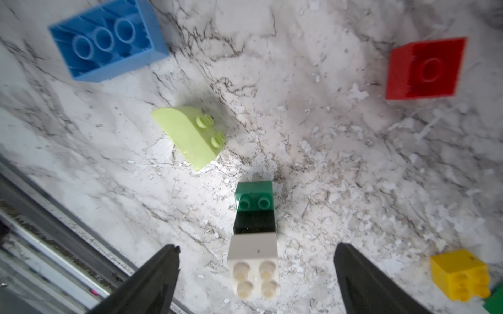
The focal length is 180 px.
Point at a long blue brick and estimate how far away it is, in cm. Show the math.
Location: (109, 40)
Edge pixels: (63, 59), (157, 19)
Size in pixels = √((157 − 63)² + (59 − 19)²) = 102 px
Actual size ≈ 6.8 cm
Distance from the camera = focal length × actual size / size in pixels = 180 × 6.8 / 102 = 12.0 cm
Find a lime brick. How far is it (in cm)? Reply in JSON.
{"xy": [188, 135], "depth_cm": 11.9}
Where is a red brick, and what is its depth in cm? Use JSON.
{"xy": [426, 69], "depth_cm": 11.3}
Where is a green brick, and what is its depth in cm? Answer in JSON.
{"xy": [254, 194], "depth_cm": 14.2}
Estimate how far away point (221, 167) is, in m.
0.16
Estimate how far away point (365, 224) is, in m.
0.17
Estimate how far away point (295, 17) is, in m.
0.12
